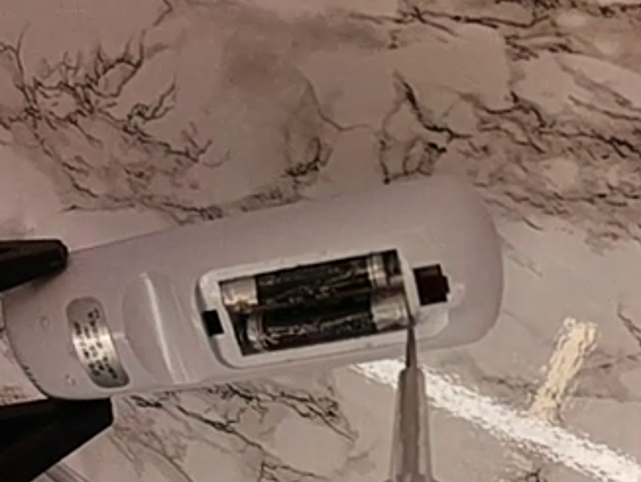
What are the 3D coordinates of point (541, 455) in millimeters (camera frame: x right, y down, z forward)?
(82, 80, 235)

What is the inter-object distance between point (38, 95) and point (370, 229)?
24.5cm

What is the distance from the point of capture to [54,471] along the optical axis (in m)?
0.369

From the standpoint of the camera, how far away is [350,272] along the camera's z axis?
0.163 metres

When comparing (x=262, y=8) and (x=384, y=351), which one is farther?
(x=262, y=8)

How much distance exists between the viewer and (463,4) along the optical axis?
0.748 feet

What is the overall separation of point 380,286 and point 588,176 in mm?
98

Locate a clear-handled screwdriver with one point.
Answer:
(406, 459)

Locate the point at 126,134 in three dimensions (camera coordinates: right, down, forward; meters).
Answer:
(-0.090, -0.049, 0.305)

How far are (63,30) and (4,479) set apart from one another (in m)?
0.229

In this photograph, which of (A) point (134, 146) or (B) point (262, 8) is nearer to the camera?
(B) point (262, 8)

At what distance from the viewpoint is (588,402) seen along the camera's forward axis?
224 millimetres

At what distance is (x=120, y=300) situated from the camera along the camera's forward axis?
0.172 m

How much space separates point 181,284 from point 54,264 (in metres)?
0.040

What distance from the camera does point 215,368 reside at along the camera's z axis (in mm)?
174

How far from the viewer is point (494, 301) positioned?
0.542ft

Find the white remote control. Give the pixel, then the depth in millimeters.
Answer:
(136, 327), 172 millimeters

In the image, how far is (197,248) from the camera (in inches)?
6.76

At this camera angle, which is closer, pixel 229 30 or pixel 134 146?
pixel 229 30
